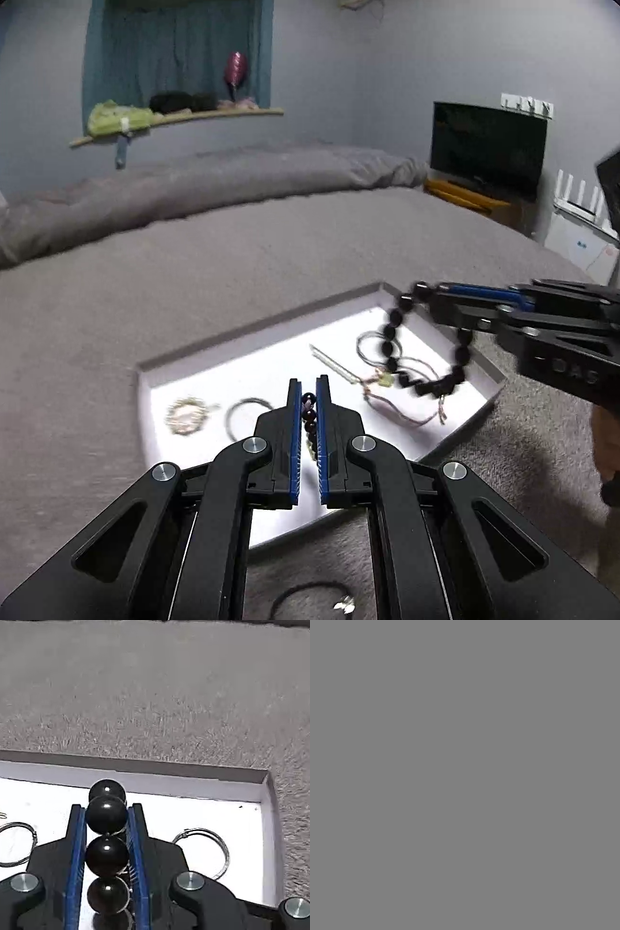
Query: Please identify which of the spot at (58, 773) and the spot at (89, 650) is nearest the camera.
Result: the spot at (58, 773)
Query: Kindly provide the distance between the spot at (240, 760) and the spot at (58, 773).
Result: ~18.1 centimeters
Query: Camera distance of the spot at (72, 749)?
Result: ~37.4 centimeters
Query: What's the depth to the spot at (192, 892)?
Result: ~8.2 centimeters
